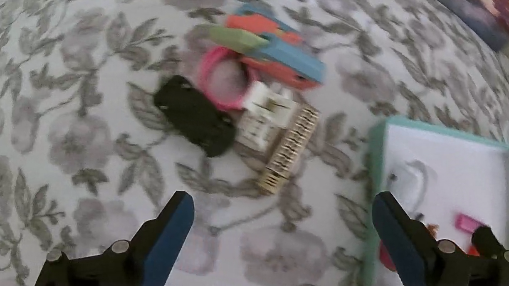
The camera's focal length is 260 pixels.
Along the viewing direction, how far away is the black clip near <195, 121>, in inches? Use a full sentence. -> Relative to the camera, the black clip near <195, 121> sits at a depth of 7.2 inches.
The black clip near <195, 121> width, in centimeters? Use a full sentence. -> A grasp on the black clip near <195, 121> requires a jaw opening of about 3.4 centimeters.
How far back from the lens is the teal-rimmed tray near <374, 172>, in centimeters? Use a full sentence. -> The teal-rimmed tray near <374, 172> sits 22.2 centimeters from the camera.
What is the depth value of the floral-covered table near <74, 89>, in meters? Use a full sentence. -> The estimated depth of the floral-covered table near <74, 89> from the camera is 0.184 meters.
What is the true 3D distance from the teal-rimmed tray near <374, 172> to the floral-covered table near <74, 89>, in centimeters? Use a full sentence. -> A string stretched from the teal-rimmed tray near <374, 172> to the floral-covered table near <74, 89> would measure 29.7 centimeters.
